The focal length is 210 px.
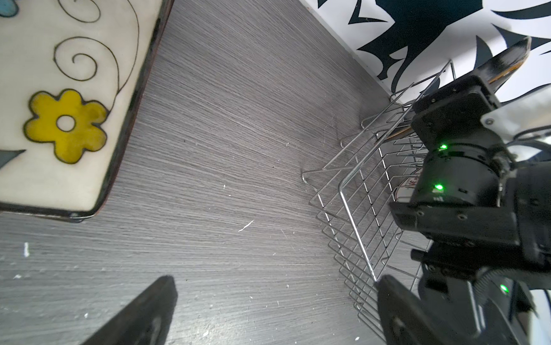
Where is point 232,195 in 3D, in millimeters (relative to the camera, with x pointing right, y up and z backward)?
(-52, -26, -260)

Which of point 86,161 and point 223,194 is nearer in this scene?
point 86,161

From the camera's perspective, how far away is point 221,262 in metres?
0.250

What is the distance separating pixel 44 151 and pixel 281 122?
0.794 feet

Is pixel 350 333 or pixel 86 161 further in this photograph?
pixel 350 333

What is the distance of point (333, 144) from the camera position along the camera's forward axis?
379 mm

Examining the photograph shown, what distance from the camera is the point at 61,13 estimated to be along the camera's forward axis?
0.513 ft

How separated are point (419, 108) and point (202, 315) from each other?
13.33 inches

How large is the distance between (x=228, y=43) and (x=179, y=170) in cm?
15.7

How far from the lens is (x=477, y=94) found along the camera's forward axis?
0.198 m

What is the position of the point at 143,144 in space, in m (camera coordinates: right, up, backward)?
(-0.128, 0.025, -0.204)

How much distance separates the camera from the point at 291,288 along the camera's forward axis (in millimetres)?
316

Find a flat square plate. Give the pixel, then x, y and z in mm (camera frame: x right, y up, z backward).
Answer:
(45,85), at (-167, 59, -151)

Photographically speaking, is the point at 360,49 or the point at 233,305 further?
the point at 360,49

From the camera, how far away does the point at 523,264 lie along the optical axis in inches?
5.83

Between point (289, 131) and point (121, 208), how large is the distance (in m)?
0.222

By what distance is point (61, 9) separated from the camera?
15.6 cm

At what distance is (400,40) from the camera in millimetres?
415
